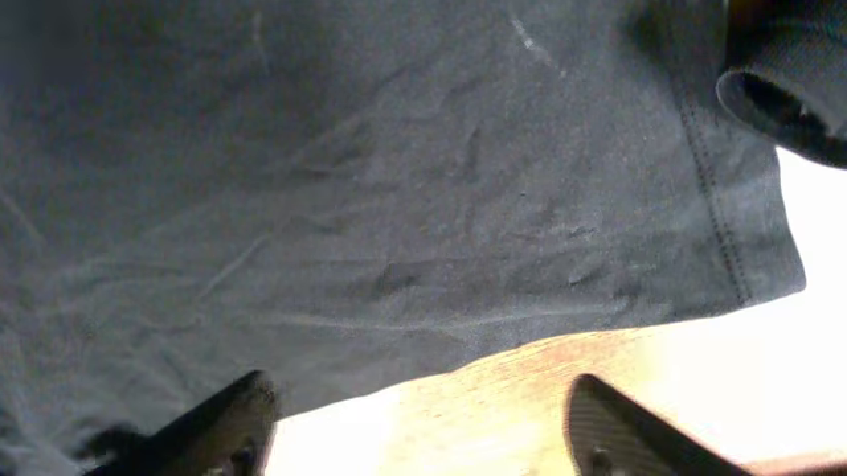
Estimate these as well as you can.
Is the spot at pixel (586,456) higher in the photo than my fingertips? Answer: Nope.
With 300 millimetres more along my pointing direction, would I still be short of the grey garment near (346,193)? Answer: Nope.
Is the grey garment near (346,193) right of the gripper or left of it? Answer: Pretty sure it's left.
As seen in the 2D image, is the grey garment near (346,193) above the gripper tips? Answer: Yep.
